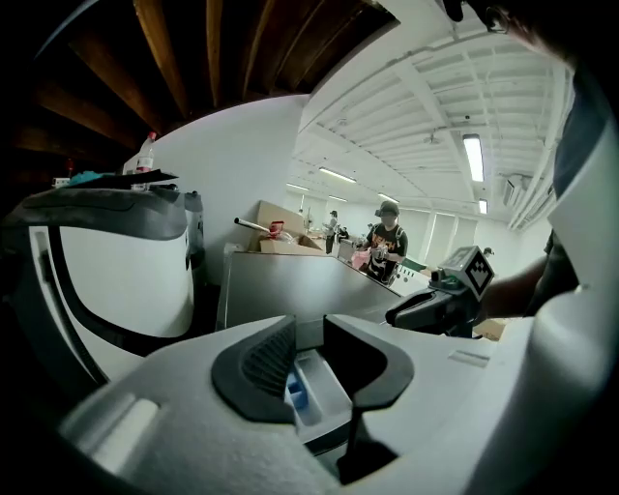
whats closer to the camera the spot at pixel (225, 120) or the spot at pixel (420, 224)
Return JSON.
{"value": "spot at pixel (225, 120)"}
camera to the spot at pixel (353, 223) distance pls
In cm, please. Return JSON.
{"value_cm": 591}
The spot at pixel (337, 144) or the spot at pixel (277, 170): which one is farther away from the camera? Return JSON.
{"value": "spot at pixel (337, 144)"}
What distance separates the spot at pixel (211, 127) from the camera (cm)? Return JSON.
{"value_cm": 103}
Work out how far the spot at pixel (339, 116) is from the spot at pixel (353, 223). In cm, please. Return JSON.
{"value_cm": 450}
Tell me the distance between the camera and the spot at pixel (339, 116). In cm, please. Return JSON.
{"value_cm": 177}
